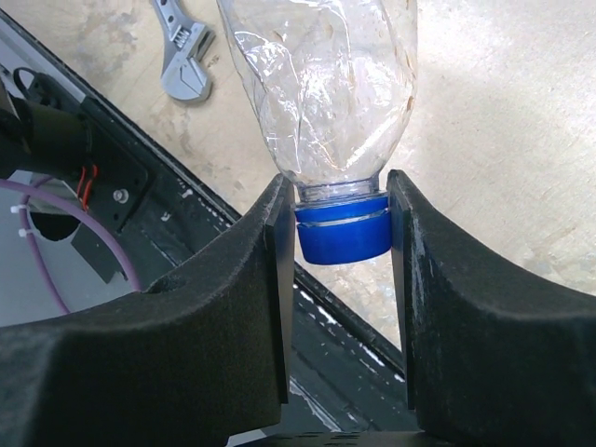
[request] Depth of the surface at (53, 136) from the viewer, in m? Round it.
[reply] 0.38 m
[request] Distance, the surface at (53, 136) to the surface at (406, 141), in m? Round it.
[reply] 0.31 m
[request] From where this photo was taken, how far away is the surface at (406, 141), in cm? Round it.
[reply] 34 cm
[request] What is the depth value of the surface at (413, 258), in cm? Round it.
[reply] 9 cm
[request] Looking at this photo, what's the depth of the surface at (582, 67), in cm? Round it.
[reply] 29 cm
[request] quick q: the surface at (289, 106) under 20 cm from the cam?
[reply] yes
